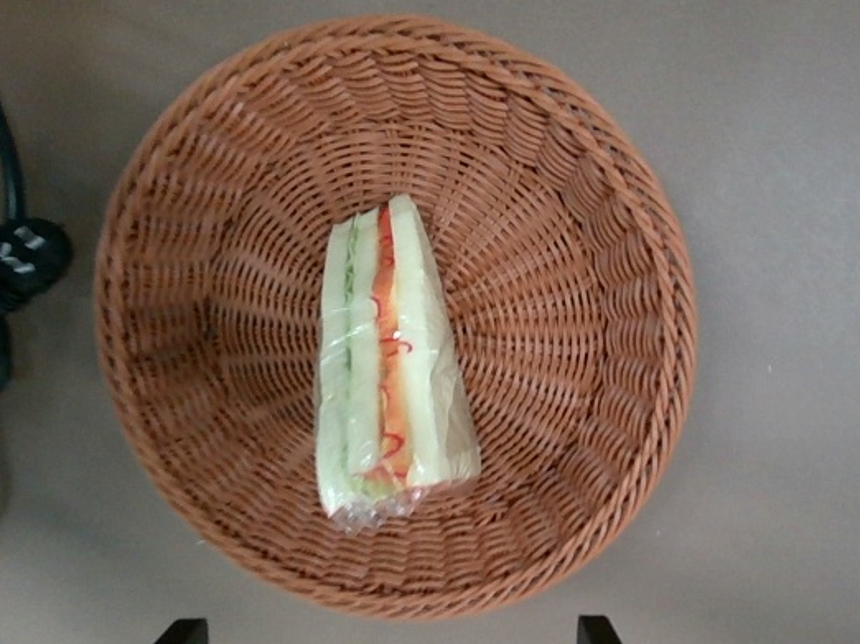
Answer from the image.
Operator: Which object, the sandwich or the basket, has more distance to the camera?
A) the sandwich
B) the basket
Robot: B
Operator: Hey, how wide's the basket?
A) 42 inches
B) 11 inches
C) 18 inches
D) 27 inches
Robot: B
